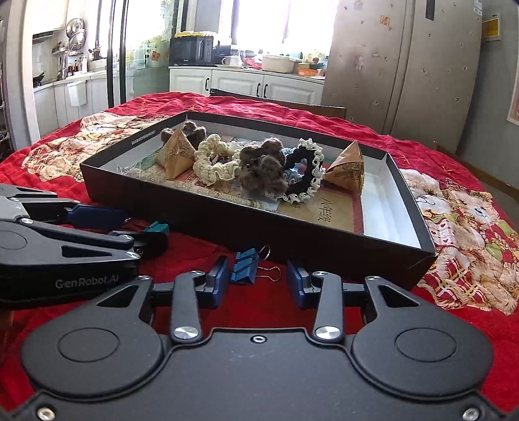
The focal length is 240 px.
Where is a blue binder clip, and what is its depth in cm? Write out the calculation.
Position in the image: (244, 266)
Endpoints: (234, 264), (257, 269)
Span in the image = √((257 − 234)² + (269 − 264)²) = 24 px
True span ≈ 1.6 cm
Distance = focal length × true span / span in the image = 240 × 1.6 / 24 = 16.0 cm
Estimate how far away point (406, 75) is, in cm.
100.6
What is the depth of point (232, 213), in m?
0.16
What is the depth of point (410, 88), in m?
1.03
